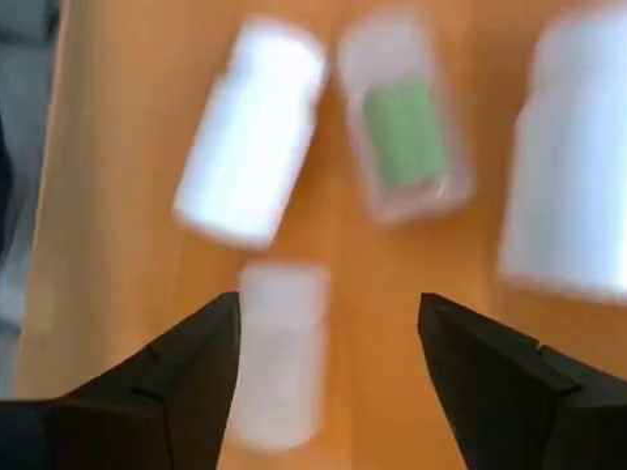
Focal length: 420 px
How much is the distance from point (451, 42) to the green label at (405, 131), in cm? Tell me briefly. ~5.0 centimeters
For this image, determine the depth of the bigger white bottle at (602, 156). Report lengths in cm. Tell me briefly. About 9.8 centimeters from the camera.
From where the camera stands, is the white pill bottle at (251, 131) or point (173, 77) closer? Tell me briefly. The white pill bottle at (251, 131), by the look of it.
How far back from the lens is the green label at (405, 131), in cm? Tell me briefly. Approximately 12.5 centimeters.
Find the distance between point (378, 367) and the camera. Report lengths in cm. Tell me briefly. I'd estimate 15.5 centimeters.
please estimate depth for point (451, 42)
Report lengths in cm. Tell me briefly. About 15.0 centimeters from the camera.
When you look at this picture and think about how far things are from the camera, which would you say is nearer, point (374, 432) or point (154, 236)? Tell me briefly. The closer one is point (374, 432).
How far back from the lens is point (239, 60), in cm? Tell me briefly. The camera is 14.2 centimeters from point (239, 60).
